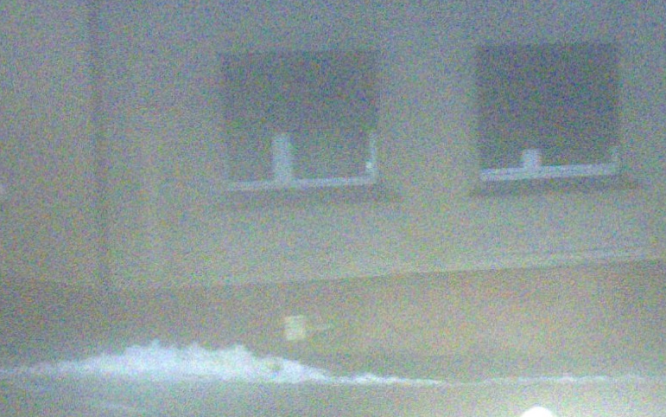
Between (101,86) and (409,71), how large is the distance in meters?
3.23

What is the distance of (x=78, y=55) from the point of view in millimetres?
31711

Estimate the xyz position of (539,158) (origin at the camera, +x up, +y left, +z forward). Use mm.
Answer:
(536, -2230, 31916)

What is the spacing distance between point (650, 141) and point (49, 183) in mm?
6640

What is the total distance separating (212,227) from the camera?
30.3 m

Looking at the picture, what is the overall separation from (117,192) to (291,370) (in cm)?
322

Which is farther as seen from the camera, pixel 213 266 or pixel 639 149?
pixel 639 149

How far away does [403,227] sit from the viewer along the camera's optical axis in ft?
102

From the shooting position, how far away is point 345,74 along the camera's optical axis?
30892mm

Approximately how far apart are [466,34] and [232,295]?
3767 millimetres

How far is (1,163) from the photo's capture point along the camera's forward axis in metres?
35.4

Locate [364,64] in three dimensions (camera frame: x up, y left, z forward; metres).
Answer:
(1.49, -0.33, 30.97)

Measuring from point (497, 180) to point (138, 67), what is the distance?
4175mm

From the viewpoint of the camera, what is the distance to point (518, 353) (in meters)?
31.5

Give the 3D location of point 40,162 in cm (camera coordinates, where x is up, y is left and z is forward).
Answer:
(51, 327, 3312)

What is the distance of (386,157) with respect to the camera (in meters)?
31.4

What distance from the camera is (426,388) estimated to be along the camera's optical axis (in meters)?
28.5

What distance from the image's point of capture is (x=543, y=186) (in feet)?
104

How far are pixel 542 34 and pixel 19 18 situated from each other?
6.15 m
